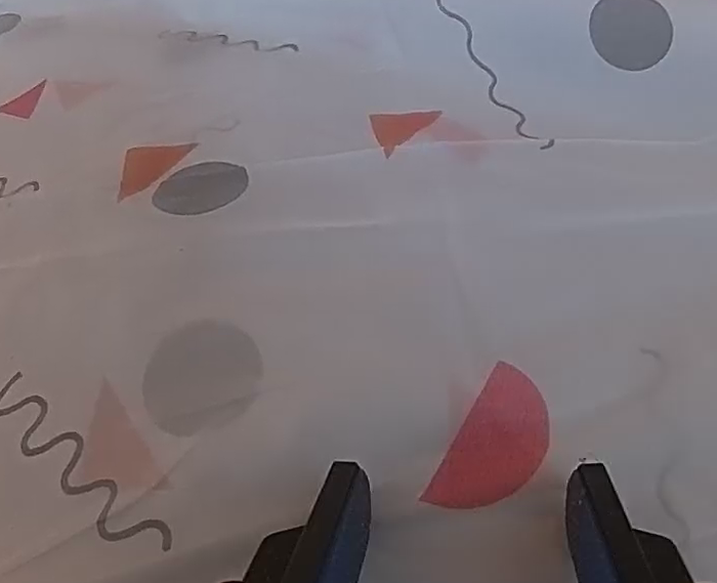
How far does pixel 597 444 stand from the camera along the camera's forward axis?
12.9 centimetres

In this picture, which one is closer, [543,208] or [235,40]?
[543,208]

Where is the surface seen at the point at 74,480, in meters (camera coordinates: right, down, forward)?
(-0.066, 0.041, 0.129)

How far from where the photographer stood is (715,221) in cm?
17.2

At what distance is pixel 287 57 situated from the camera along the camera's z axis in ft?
0.795

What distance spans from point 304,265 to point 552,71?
0.121 m

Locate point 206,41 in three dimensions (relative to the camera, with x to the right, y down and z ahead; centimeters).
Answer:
(-6.9, -10.8, 25.5)

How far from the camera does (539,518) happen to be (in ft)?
0.388

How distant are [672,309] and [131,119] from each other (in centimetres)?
19.5

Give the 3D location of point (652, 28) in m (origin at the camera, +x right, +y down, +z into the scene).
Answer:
(0.102, -0.097, 0.195)

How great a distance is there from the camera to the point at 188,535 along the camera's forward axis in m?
0.120

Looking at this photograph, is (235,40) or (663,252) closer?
(663,252)

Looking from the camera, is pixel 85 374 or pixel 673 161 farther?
pixel 673 161

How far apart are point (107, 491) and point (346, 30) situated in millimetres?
199

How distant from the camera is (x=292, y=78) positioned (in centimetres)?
23.1

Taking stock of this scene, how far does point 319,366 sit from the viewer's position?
146 millimetres

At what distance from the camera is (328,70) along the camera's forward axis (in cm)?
23.4

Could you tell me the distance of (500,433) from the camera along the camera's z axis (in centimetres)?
13.2

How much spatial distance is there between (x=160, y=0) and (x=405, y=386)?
24.1cm

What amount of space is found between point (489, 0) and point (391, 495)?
0.601 feet

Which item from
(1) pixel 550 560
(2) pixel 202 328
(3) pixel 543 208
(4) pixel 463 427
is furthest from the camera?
(3) pixel 543 208

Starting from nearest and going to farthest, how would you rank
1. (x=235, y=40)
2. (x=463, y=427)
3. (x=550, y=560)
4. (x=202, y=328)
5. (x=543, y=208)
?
(x=550, y=560), (x=463, y=427), (x=202, y=328), (x=543, y=208), (x=235, y=40)

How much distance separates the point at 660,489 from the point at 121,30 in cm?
28.6
